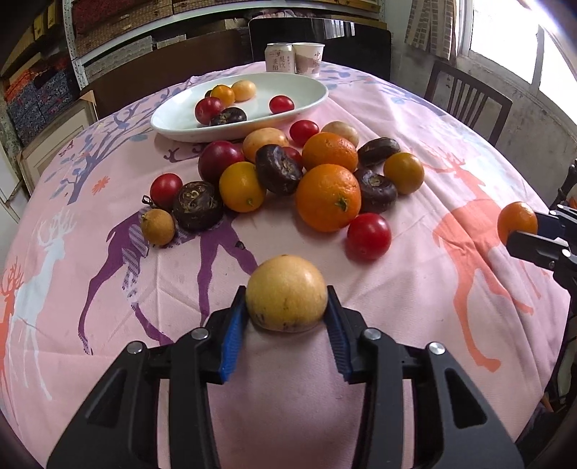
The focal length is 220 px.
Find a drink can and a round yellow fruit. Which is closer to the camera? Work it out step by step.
Drink can: at (279, 58), depth ≈ 35.3 cm
Round yellow fruit: at (284, 307), depth ≈ 9.4 cm
Depths: 9.4 < 35.3
Closer: round yellow fruit
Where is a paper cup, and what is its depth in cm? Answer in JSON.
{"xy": [309, 58], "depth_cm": 36.6}
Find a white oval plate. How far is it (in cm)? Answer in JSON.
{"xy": [307, 97], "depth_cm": 28.8}
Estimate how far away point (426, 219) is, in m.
0.160
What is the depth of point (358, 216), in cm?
13.9
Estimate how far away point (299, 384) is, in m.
0.099
